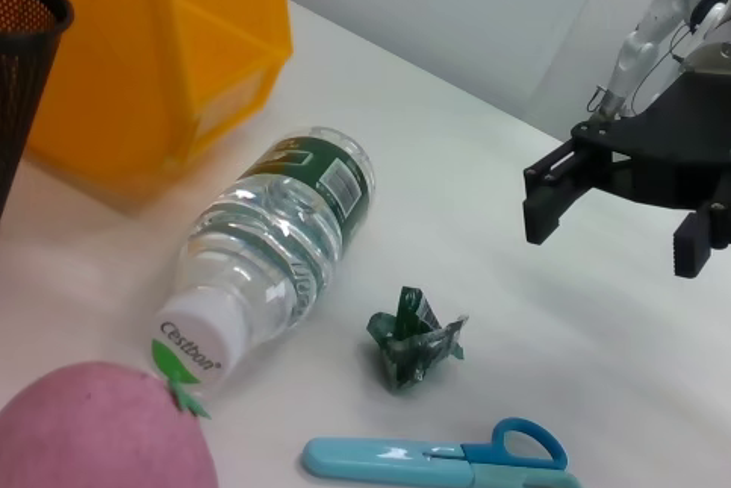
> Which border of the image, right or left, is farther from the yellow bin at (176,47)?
Right.
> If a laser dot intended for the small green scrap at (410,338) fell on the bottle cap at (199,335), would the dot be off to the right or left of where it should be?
Left.
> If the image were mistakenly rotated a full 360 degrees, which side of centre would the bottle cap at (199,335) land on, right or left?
Left.
